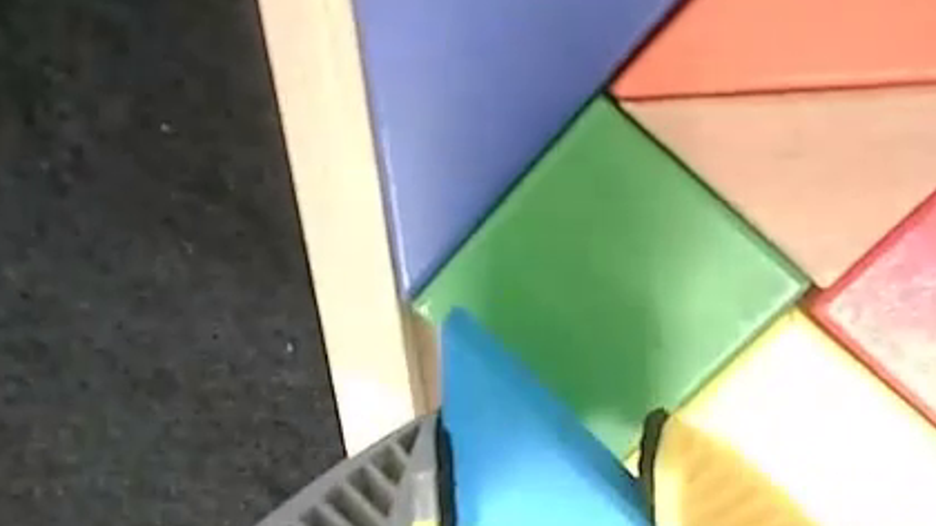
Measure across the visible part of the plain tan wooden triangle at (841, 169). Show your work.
True size ≈ 2.3 cm
Opposite edges: (837, 89), (848, 267)
Size in the image = sqrt((848 - 837)^2 + (267 - 89)^2) = 178 px
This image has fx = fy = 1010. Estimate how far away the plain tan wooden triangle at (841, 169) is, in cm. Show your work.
Distance from the camera = focal length * true size / size in the image = 1010 * 2.3 / 178 = 13.1 cm
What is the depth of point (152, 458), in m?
0.150
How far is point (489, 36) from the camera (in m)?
0.121
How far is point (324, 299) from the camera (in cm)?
13.6
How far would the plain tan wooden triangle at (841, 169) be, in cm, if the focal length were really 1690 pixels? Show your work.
Distance from the camera = focal length * true size / size in the image = 1690 * 2.3 / 178 = 21.8 cm
